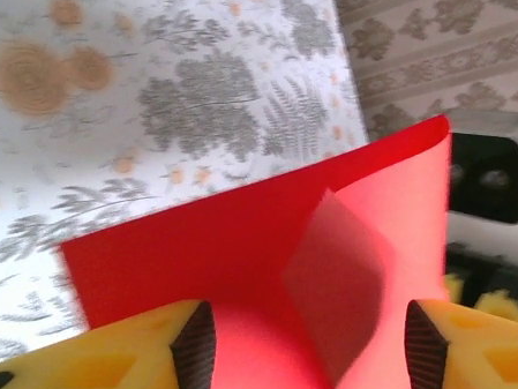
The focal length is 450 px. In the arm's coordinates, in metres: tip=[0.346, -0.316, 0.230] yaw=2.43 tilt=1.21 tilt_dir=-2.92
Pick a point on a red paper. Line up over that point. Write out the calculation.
Red paper: pixel (242, 249)
Where the gripper would land: (273, 321)
Gap right in the image ~ -0.012 m
Gap up in the image ~ 0.014 m
Image right, in the arm's axes = (cos(yaw), sin(yaw)) = (cos(2.43), sin(2.43)) = (-0.757, 0.653)
Image up, in the arm's axes = (-sin(yaw), cos(yaw)) = (-0.653, -0.757)
Move = gap right * image right + gap up * image up = -0.012 * (-0.757, 0.653) + 0.014 * (-0.653, -0.757) = (0.000, -0.018) m
New position = tip + move = (0.346, -0.316) + (0.000, -0.018) = (0.346, -0.334) m
Distance to move = sqrt(0.000**2 + (-0.018)**2) = 0.018 m
Lined up already (within 0.02 m)? 0.018 < 0.02, so yes
